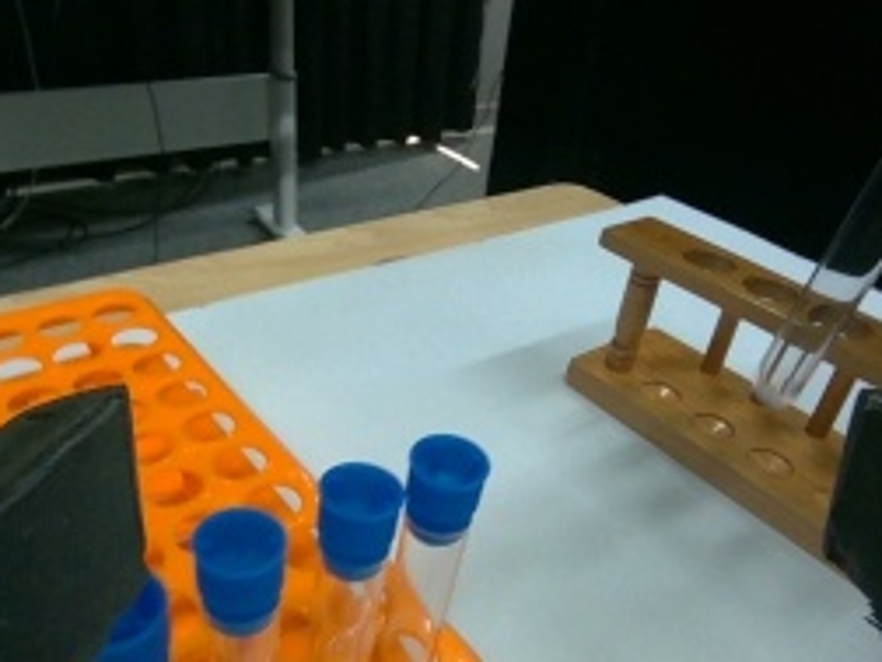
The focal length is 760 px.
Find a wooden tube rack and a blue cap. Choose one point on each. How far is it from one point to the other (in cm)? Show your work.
Wooden tube rack: at (761, 453), depth: about 33.2 cm
Blue cap: at (239, 541), depth: about 13.1 cm
Offset across the image: about 18.2 cm
Depth offset = 33.2 - 13.1 = 20.1 cm
Distance = sqrt(offset across the image^2 + depth offset^2) = sqrt(18.2^2 + 20.1^2) = 27.1 cm
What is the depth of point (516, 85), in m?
1.498
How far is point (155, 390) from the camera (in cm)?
27.7
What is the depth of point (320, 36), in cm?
216.5
